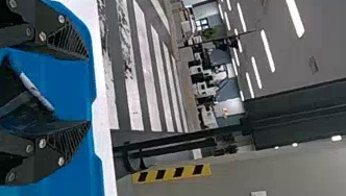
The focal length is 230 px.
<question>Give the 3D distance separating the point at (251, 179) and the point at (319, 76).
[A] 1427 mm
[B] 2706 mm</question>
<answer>B</answer>
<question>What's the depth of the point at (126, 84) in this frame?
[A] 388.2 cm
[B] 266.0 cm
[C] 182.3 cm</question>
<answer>B</answer>
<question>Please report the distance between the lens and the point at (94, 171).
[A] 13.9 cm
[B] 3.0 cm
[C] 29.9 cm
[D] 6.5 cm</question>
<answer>C</answer>
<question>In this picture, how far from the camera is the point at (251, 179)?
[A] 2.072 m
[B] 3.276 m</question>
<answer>A</answer>
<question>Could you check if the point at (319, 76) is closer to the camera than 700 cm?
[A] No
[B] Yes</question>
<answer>B</answer>
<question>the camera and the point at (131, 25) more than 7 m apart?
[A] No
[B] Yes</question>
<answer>A</answer>
